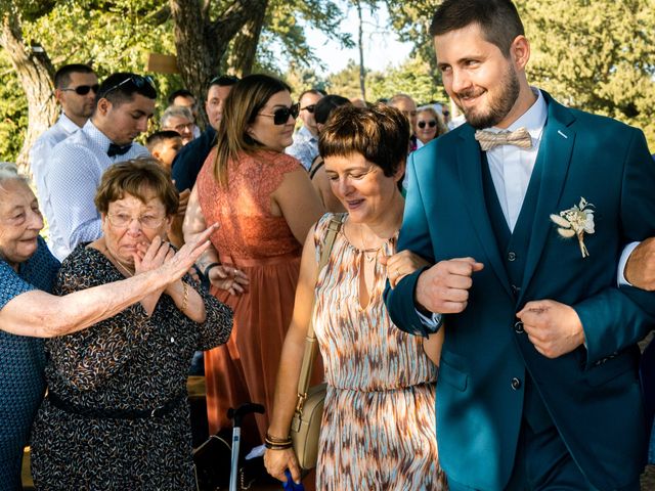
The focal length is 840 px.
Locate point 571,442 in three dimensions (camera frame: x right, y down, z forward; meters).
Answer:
(0.71, 0.57, 2.45)

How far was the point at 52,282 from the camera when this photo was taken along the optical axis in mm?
3584

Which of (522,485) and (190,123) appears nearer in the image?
(522,485)

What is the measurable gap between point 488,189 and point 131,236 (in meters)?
1.59

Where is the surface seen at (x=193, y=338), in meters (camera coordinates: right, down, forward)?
(-0.58, 0.40, 3.62)

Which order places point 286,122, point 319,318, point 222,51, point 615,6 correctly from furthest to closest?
point 615,6
point 222,51
point 286,122
point 319,318

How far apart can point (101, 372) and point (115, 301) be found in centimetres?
47

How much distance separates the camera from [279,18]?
25.7 meters

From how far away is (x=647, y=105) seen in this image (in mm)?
36438

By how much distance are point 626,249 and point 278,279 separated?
2.58 metres

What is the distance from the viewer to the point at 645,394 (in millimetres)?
2834

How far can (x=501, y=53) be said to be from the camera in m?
2.54

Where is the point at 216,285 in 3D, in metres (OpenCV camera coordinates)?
(-0.65, 0.24, 4.91)

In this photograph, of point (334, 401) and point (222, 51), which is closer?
point (334, 401)

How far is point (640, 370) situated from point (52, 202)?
364 cm

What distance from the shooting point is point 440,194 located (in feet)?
8.73

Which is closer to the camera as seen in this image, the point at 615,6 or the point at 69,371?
the point at 69,371

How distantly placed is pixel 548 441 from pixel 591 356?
336 mm

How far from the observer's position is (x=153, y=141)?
8789mm

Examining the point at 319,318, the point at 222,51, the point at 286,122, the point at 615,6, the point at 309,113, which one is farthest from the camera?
the point at 615,6

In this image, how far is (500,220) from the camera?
2562mm

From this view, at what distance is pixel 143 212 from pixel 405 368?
133 centimetres

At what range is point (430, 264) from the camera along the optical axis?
273 cm
